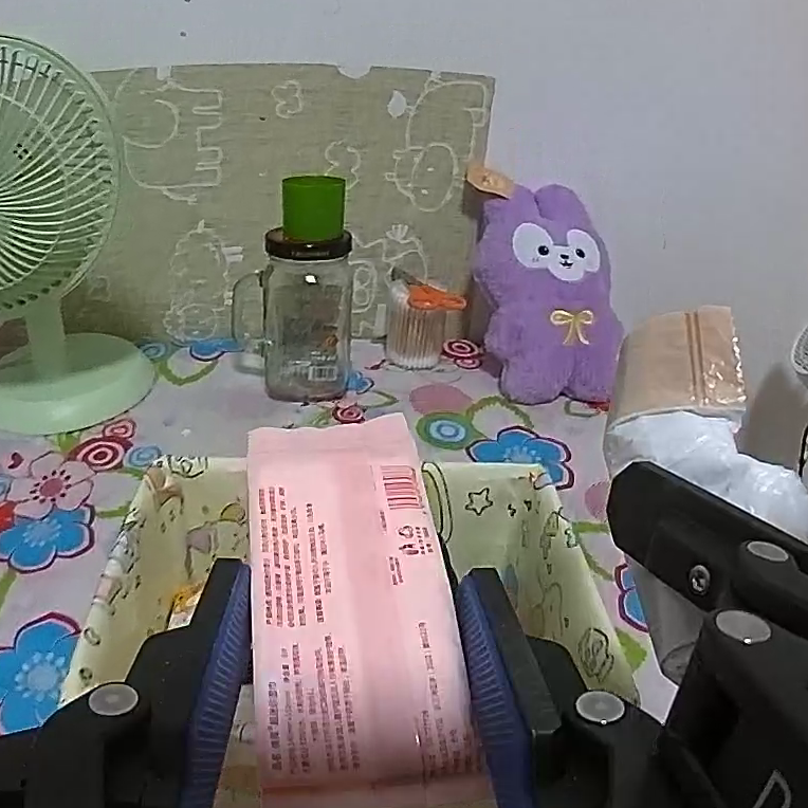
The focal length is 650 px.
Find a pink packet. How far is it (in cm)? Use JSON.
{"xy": [364, 710], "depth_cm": 10.2}
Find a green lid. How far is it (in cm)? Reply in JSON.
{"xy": [311, 199], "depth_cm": 49.2}
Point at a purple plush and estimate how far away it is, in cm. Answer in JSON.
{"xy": [540, 261], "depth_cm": 56.8}
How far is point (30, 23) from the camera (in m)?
0.492
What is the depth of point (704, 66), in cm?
57.0
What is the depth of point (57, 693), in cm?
28.9
